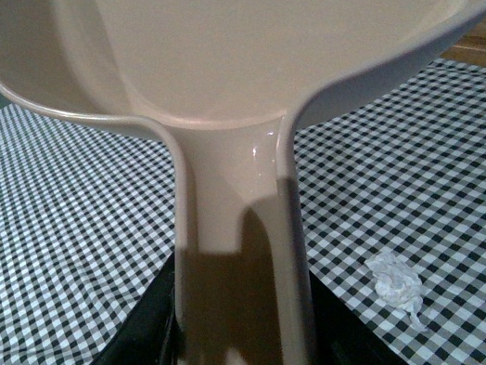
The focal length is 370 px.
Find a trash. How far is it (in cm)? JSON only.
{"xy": [398, 281], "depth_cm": 40.6}
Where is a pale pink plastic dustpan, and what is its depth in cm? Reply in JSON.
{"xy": [257, 40], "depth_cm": 16.2}
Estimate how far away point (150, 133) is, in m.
0.098
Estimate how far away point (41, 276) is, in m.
0.612
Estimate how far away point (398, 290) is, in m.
0.400
